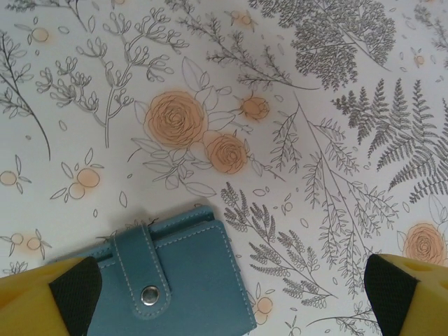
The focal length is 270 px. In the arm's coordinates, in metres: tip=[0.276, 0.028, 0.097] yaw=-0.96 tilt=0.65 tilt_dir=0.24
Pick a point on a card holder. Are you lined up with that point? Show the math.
Card holder: pixel (183, 282)
Spot straight below the gripper: (199, 242)
Gap right in the image ≈ -0.009 m
Gap up in the image ≈ -0.022 m
Image right, in the arm's axes = (cos(yaw), sin(yaw)) = (cos(-0.96), sin(-0.96)) = (0.574, -0.819)
Image up, in the arm's axes = (-sin(yaw), cos(yaw)) = (0.819, 0.574)
Move = gap right · image right + gap up · image up = -0.009 · (0.574, -0.819) + (-0.022) · (0.819, 0.574) = (-0.023, -0.005) m
Target = tip + move = (0.276, 0.028) + (-0.023, -0.005) = (0.253, 0.023) m
Length of the move = √((-0.023)² + (-0.005)²) = 0.024 m
Lined up (within 0.02 m)? 0.024 ≥ 0.02, so no
